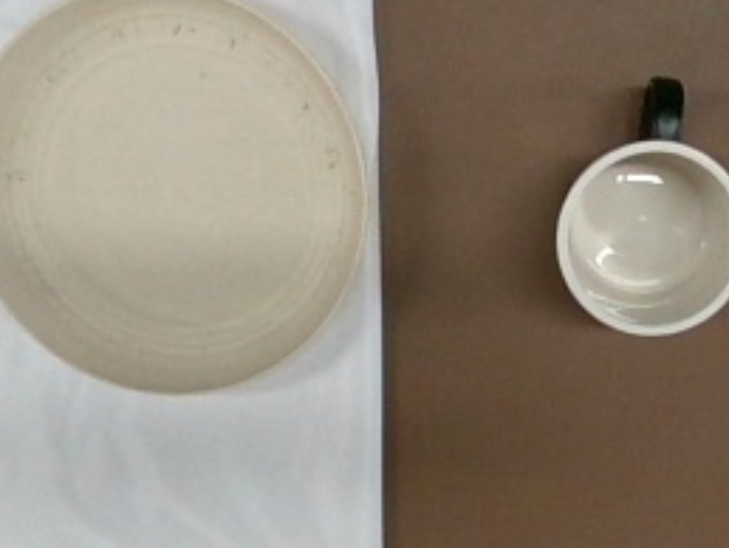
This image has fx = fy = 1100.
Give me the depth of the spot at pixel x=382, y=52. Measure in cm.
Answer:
Its depth is about 61.8 centimeters.
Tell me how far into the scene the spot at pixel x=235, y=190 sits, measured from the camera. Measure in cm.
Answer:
Somewhere near 63.4 centimeters.
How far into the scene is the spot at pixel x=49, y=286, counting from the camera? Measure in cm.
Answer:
That's 65.6 centimeters.
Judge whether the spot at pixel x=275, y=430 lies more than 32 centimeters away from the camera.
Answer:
yes
